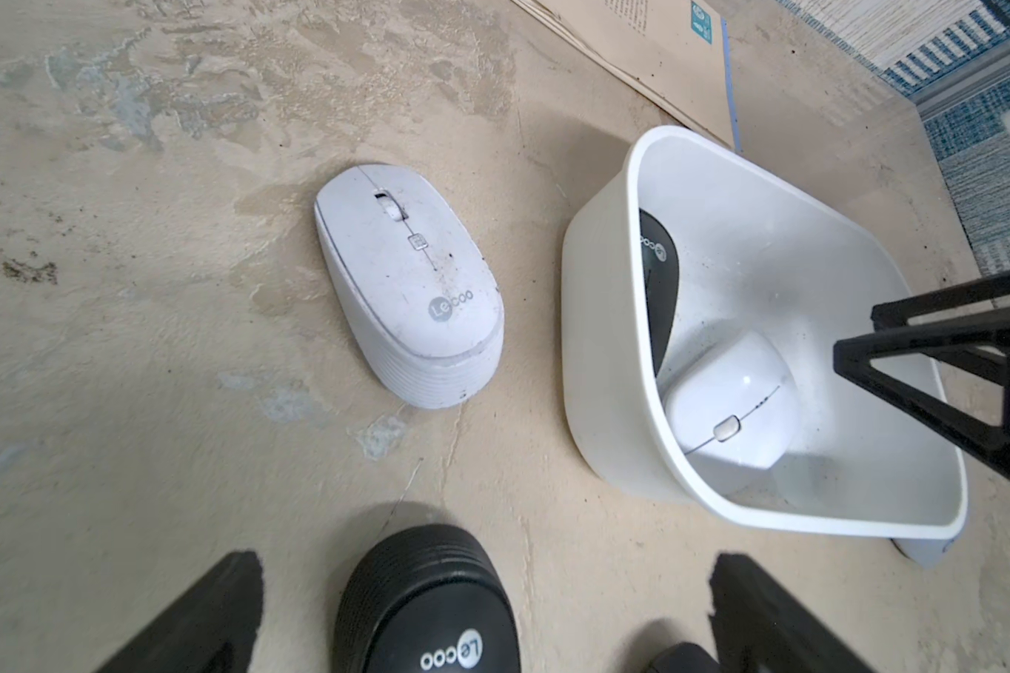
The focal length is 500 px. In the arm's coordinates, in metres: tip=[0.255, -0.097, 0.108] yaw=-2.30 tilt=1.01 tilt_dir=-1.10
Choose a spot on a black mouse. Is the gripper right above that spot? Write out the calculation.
Black mouse: at (423, 634)
Spot straight below the gripper: (368, 565)
Error right in the image ~ 0.014 m
Error up in the image ~ -0.017 m
Image right, in the arm's axes = (cos(yaw), sin(yaw)) = (cos(-2.30), sin(-2.30)) = (-0.666, -0.746)
Image up, in the arm's axes = (-sin(yaw), cos(yaw)) = (0.746, -0.666)
Move = error right * image right + error up * image up = 0.014 * (-0.666, -0.746) + (-0.017) * (0.746, -0.666) = (-0.022, 0.001) m
New position = tip + move = (0.255, -0.097) + (-0.022, 0.001) = (0.233, -0.096) m
Length of the move = sqrt((-0.022)**2 + 0.001**2) = 0.022 m
Lined up (within 0.02 m)? 0.022 >= 0.02, so no
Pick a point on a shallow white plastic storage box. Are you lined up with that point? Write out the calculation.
Shallow white plastic storage box: at (784, 266)
Spot straight below the gripper: (368, 565)
Error right in the image ~ 0.255 m
Error up in the image ~ 0.160 m
Image right, in the arm's axes = (cos(yaw), sin(yaw)) = (cos(-2.30), sin(-2.30)) = (-0.666, -0.746)
Image up, in the arm's axes = (-sin(yaw), cos(yaw)) = (0.746, -0.666)
Move = error right * image right + error up * image up = 0.255 * (-0.666, -0.746) + 0.160 * (0.746, -0.666) = (-0.050, -0.297) m
New position = tip + move = (0.255, -0.097) + (-0.050, -0.297) = (0.205, -0.394) m
Length of the move = sqrt((-0.050)**2 + (-0.297)**2) = 0.301 m
Lined up (within 0.02 m)? 0.301 >= 0.02, so no
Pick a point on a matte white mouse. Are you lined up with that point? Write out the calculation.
Matte white mouse: at (419, 295)
Spot straight below the gripper: (368, 565)
Error right in the image ~ 0.005 m
Error up in the image ~ 0.082 m
Image right, in the arm's axes = (cos(yaw), sin(yaw)) = (cos(-2.30), sin(-2.30)) = (-0.666, -0.746)
Image up, in the arm's axes = (-sin(yaw), cos(yaw)) = (0.746, -0.666)
Move = error right * image right + error up * image up = 0.005 * (-0.666, -0.746) + 0.082 * (0.746, -0.666) = (0.058, -0.058) m
New position = tip + move = (0.255, -0.097) + (0.058, -0.058) = (0.313, -0.155) m
Length of the move = sqrt(0.058**2 + (-0.058)**2) = 0.082 m
Lined up (within 0.02 m)? 0.082 >= 0.02, so no
